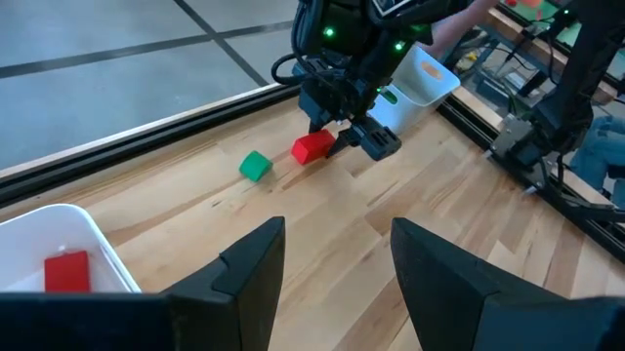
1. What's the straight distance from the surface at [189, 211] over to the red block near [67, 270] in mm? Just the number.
126
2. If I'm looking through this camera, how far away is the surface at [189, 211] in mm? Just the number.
372
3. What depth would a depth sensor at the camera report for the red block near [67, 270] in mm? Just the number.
279
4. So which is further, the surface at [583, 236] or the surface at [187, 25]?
surface at [187, 25]
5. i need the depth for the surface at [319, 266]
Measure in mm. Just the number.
384
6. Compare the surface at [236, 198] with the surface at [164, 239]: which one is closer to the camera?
surface at [164, 239]
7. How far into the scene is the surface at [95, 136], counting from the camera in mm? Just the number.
1372
